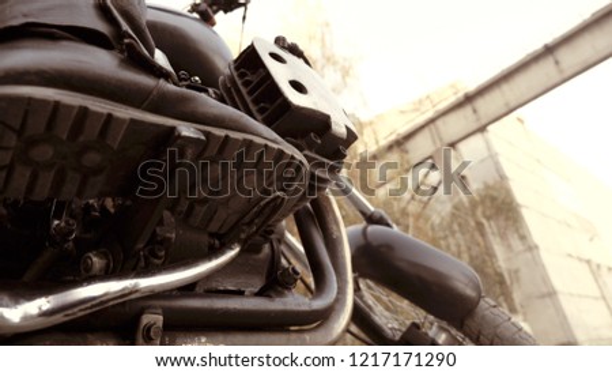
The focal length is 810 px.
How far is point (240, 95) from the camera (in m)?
1.32
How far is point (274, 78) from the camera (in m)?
1.30
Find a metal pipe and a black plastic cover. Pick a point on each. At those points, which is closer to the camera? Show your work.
Metal pipe: pixel (240, 305), depth ~ 125.4 cm
Black plastic cover: pixel (415, 271), depth ~ 175.4 cm
Comparison: 125.4 < 175.4
Closer: metal pipe
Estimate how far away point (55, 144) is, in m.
0.98
